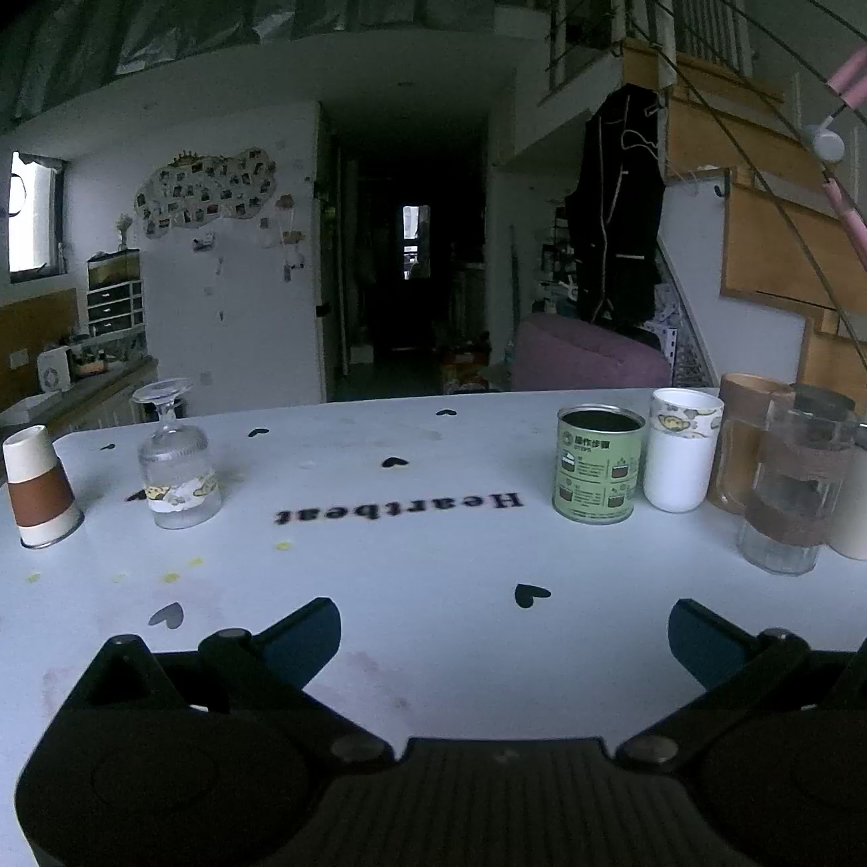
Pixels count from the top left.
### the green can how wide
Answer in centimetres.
6.6

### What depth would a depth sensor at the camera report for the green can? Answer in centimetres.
36.7

